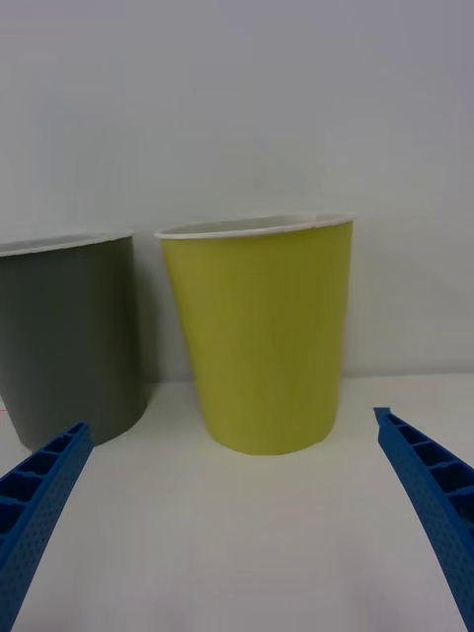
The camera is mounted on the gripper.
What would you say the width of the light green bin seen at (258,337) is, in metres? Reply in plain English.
The real width of the light green bin seen at (258,337) is roughly 0.160 metres.
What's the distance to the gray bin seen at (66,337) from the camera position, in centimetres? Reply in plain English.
The distance between the lens and the gray bin seen at (66,337) is 39.0 centimetres.
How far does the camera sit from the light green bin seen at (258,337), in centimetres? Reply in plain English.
Looking through the camera, the light green bin seen at (258,337) is about 35.0 centimetres away.
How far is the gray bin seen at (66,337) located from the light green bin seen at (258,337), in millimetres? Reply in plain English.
The distance of the gray bin seen at (66,337) from the light green bin seen at (258,337) is about 195 millimetres.
